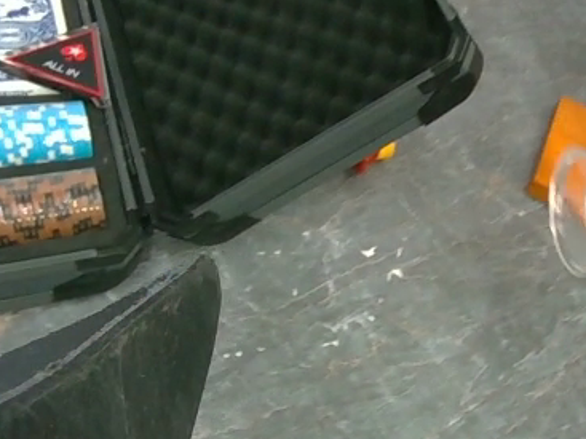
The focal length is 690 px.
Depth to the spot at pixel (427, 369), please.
0.451 meters
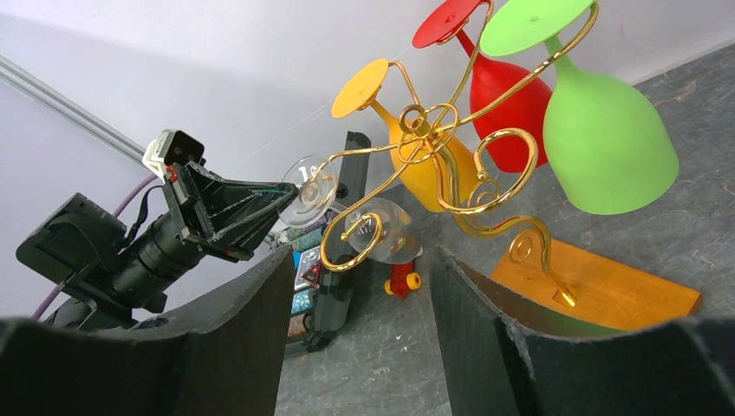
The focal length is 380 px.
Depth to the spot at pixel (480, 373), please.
0.084 meters
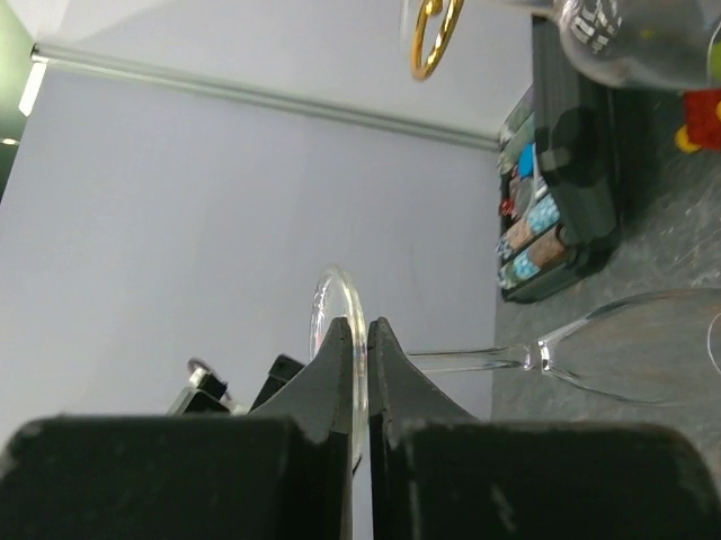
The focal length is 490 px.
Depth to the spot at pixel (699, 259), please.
0.452 meters
